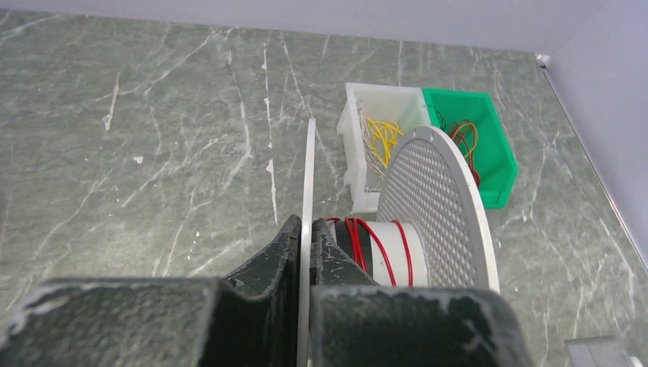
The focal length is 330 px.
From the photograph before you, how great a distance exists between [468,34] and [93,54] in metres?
0.684

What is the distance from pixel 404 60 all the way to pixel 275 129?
309mm

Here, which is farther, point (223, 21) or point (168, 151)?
point (223, 21)

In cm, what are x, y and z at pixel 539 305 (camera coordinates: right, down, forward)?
(31.4, 17.4, 47.3)

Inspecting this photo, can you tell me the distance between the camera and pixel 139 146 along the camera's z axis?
17.90 inches

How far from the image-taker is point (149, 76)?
507mm

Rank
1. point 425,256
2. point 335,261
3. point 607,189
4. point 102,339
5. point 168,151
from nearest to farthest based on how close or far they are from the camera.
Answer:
1. point 102,339
2. point 335,261
3. point 425,256
4. point 168,151
5. point 607,189

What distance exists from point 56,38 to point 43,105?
129 millimetres

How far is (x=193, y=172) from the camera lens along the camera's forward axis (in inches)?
17.90

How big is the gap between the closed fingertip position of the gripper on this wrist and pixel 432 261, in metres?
0.063

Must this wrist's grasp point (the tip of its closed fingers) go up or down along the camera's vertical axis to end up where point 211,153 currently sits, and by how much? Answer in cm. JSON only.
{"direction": "up", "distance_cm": 6.4}

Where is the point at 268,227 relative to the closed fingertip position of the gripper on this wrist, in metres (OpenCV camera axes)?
(-0.067, 0.039, 0.293)

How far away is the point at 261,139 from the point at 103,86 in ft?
0.806

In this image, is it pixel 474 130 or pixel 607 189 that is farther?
pixel 607 189

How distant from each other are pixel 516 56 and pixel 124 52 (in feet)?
2.533

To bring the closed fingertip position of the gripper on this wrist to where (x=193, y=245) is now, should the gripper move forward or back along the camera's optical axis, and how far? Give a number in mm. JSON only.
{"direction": "forward", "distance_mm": 264}

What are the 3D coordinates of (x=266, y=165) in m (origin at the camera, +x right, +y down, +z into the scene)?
(-0.083, -0.029, 0.481)

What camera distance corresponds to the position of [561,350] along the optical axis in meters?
0.450

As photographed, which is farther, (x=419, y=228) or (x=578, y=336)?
(x=578, y=336)

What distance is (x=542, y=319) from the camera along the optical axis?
464 mm

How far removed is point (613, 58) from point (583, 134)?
0.149 metres

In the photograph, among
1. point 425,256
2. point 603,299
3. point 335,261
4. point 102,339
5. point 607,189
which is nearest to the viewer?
point 102,339

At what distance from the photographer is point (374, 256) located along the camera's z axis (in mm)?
171

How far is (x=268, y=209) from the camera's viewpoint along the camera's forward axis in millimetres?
453

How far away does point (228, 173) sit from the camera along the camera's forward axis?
18.26 inches

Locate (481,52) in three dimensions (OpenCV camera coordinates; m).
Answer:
(0.338, -0.284, 0.700)

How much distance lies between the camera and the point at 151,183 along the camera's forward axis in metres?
0.436
